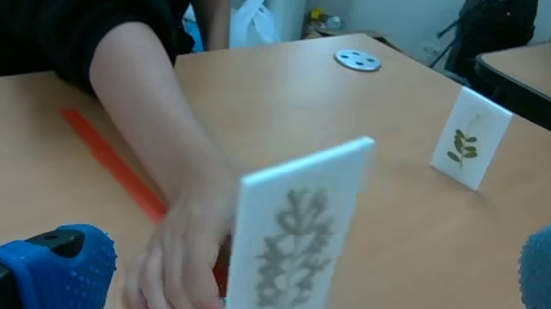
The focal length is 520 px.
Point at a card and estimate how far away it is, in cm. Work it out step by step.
Pixel: (477, 123)
Edges: (450, 177), (489, 100)
Apparent size = √((489 − 450)² + (177 − 100)²) = 86 px
Physical size ≈ 9.6 cm
Depth = focal length × physical size / apparent size = 520 × 9.6 / 86 = 58.0 cm
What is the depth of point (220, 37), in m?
1.04
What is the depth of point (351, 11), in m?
2.60
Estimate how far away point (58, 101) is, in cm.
56.2
